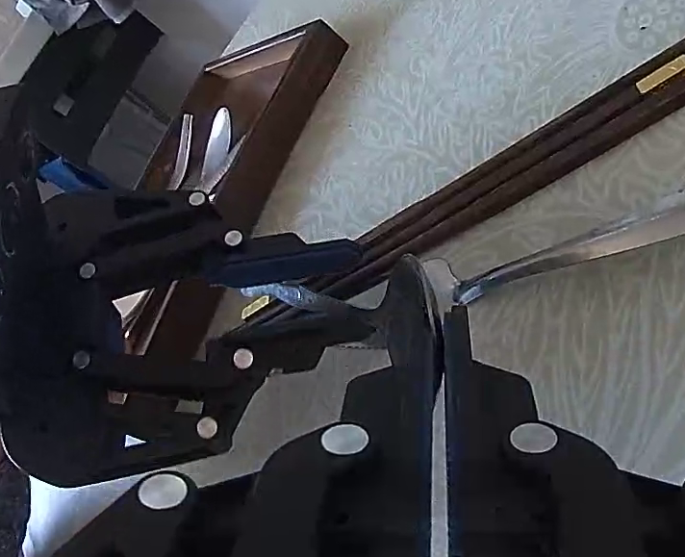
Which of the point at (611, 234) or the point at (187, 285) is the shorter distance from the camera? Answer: The point at (611, 234).
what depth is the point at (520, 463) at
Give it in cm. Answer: Approximately 7.9 cm.
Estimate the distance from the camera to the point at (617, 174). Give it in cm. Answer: Approximately 17.8 cm.
